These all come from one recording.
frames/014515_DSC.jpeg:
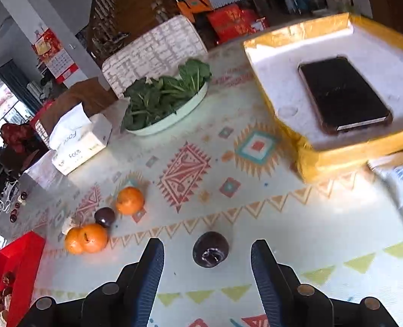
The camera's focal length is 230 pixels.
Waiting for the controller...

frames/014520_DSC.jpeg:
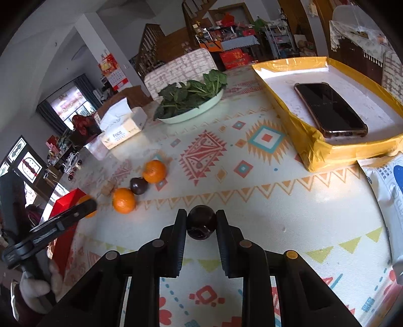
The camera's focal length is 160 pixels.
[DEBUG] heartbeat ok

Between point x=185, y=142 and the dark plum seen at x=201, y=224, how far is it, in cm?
17.6 cm
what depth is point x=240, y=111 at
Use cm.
24.6 cm
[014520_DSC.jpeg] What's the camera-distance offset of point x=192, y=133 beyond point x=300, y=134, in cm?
14.6 cm
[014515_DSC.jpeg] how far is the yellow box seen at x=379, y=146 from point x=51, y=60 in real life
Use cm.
300.0 cm
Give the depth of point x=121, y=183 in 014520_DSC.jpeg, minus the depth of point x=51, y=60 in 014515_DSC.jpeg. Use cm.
-185.3 cm
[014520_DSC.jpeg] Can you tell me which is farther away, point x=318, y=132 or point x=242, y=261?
point x=318, y=132
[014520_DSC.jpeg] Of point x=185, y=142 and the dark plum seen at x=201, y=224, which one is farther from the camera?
point x=185, y=142
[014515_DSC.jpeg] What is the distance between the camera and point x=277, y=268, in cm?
8.4 cm
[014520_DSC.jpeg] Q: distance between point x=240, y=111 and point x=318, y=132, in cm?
17.3 cm
